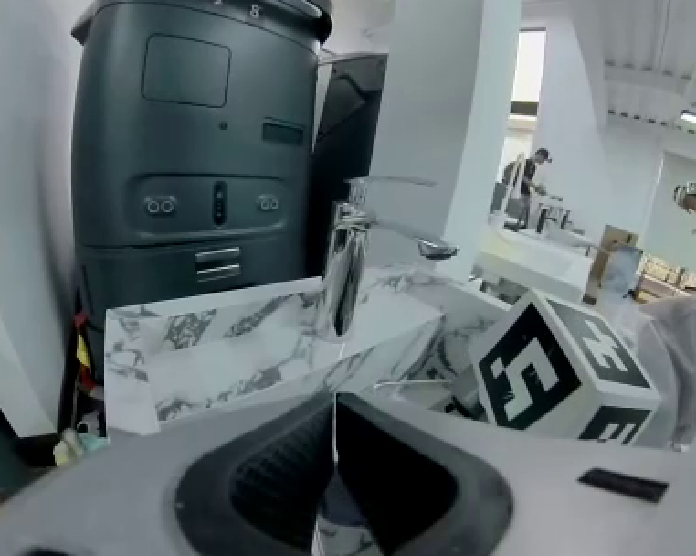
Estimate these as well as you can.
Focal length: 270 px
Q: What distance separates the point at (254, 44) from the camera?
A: Roughly 41.7 cm.
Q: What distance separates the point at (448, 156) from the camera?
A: Roughly 48.7 cm.
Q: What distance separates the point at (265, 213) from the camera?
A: Roughly 59.3 cm.
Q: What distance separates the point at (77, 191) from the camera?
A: Roughly 35.7 cm.
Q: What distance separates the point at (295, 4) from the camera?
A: Roughly 41.8 cm.
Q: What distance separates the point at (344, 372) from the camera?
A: Roughly 29.0 cm.
